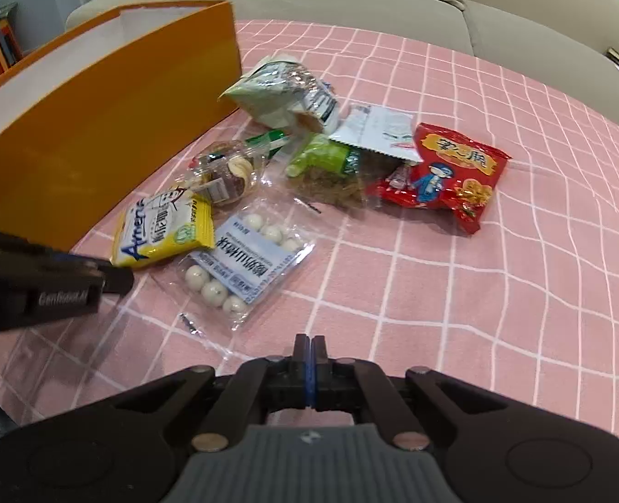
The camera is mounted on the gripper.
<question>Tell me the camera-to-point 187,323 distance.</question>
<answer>18.8 centimeters</answer>
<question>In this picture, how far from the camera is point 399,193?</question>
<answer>22.6 centimeters</answer>
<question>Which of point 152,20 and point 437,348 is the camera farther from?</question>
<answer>point 152,20</answer>
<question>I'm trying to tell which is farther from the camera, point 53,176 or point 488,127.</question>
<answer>point 488,127</answer>
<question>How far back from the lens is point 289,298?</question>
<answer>19.8 centimeters</answer>
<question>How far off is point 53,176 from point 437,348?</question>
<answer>26.8 centimeters</answer>
